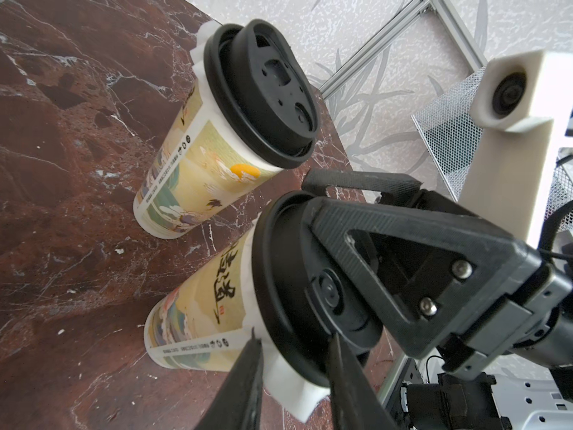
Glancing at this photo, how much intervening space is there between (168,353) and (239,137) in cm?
14.7

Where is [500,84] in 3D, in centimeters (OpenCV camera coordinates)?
(10.9, -6.2, 11.8)

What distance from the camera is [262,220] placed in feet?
0.370

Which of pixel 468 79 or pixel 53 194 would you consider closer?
pixel 53 194

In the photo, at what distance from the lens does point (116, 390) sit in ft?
0.598

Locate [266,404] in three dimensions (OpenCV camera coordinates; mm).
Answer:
(-20, 189, 258)

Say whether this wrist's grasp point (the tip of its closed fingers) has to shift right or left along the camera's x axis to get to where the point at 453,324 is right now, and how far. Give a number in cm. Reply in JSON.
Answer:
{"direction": "right", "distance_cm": 6.9}

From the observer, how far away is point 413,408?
0.396 meters

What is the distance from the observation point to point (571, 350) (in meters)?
0.143

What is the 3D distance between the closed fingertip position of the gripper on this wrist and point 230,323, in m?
0.032

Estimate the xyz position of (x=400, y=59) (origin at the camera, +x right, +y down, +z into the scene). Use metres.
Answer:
(0.336, -0.427, 0.695)

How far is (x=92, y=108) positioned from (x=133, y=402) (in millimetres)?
254

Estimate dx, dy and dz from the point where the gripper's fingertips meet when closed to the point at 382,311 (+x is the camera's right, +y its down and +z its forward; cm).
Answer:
(4.1, -0.9, 1.4)

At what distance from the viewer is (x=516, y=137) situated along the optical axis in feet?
0.381

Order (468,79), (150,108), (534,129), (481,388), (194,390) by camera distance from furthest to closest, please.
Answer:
(468,79)
(481,388)
(150,108)
(194,390)
(534,129)

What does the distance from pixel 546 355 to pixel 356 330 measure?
0.145m

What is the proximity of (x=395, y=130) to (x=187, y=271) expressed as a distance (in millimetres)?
696

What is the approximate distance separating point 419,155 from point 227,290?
0.725 meters

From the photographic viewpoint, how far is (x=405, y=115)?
696 mm

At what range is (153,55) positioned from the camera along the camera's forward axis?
33.5cm

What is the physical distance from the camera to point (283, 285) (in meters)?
0.098

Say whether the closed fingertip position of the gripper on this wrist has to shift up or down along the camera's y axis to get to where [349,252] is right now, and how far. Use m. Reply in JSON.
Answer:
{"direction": "up", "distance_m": 0.035}

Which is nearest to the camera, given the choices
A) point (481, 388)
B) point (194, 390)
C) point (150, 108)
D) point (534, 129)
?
point (534, 129)

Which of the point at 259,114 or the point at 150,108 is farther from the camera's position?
the point at 150,108

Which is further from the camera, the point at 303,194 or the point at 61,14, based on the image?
the point at 61,14

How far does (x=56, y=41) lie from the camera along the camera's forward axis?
24.9cm

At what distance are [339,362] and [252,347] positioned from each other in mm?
30
